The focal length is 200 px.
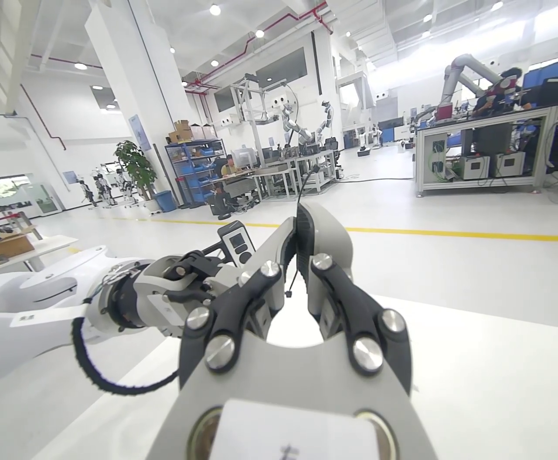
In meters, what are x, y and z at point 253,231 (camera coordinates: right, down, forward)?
(-0.621, 0.237, 2.832)

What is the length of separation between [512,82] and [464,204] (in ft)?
5.04

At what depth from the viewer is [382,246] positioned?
186.1 cm

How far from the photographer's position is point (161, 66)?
12.459 feet

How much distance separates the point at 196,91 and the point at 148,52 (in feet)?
10.48

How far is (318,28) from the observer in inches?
211.48

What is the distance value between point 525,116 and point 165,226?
546.2cm

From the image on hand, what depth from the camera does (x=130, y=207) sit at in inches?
221.62

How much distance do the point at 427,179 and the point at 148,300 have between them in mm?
3376

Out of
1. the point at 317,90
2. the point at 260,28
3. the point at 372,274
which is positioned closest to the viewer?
the point at 372,274

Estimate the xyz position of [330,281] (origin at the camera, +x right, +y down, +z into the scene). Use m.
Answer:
(0.014, 0.027, 0.079)

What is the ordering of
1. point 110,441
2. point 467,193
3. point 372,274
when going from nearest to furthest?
point 110,441 → point 372,274 → point 467,193

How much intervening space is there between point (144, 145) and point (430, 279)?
5.25 meters

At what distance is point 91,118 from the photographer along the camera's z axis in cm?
568.7

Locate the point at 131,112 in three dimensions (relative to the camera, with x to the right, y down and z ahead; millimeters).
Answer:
(-3190, -1998, 3782)

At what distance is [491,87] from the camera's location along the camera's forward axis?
242.7cm

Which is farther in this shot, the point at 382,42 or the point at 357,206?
the point at 382,42

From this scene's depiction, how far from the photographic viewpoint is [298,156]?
3.90 m

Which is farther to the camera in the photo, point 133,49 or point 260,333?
point 133,49

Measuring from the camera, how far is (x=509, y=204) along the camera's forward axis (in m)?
2.10

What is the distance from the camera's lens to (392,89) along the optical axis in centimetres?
592.6

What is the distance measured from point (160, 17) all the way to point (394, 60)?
608.2 cm

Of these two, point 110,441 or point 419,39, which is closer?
point 110,441
